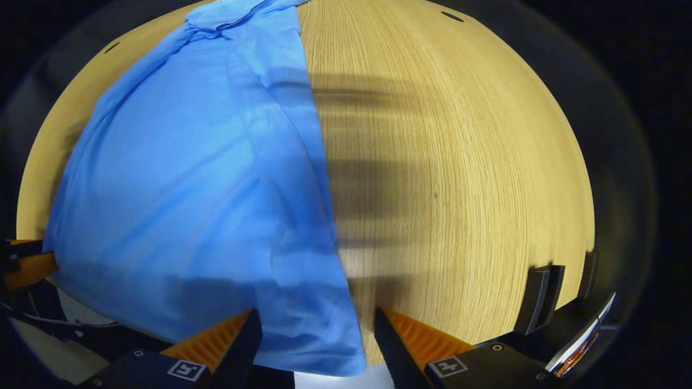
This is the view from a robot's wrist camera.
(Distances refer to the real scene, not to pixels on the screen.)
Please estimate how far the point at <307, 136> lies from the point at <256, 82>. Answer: About 74 mm
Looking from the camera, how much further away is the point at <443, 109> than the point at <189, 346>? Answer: About 115 mm
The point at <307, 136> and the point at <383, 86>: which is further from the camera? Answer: The point at <383, 86>
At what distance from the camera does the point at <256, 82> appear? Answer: About 154 mm
